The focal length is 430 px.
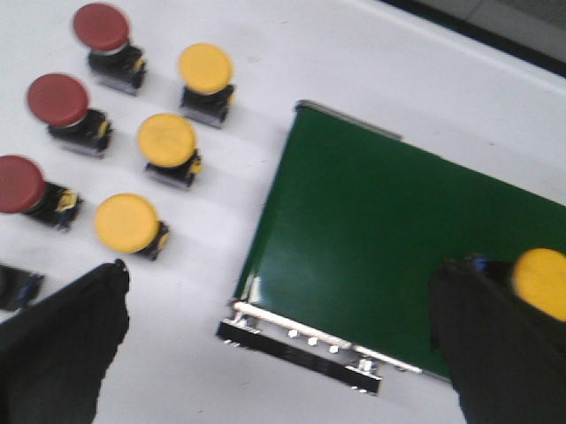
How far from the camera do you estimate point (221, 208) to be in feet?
1.164

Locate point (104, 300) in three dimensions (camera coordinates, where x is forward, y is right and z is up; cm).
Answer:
(9.0, -3.7, -2.2)

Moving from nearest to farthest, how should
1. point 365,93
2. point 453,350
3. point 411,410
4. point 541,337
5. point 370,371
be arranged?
point 541,337 → point 453,350 → point 370,371 → point 411,410 → point 365,93

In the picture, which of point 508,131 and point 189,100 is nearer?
point 189,100

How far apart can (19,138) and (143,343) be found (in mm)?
187

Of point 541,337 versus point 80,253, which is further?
point 80,253

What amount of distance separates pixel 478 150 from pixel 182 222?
0.277 m

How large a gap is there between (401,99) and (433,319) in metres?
0.336

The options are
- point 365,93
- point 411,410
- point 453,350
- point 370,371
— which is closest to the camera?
point 453,350

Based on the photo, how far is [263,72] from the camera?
39.3 cm

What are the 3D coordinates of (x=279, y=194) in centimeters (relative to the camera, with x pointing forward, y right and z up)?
(29.6, -0.3, -0.2)

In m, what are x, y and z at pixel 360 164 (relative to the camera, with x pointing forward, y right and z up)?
(0.309, 0.055, 0.020)

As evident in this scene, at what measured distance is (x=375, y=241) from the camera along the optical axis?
0.297 meters

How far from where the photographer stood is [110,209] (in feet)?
0.880

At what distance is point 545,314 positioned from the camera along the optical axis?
0.076 m

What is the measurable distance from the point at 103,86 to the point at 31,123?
0.206 feet

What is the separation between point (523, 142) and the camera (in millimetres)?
418

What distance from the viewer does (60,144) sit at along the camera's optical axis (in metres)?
0.334

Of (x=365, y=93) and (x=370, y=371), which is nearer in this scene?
(x=370, y=371)

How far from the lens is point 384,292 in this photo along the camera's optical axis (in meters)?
0.289

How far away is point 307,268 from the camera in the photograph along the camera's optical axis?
284mm

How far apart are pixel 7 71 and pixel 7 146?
65mm

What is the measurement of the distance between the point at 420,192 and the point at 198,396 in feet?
0.716
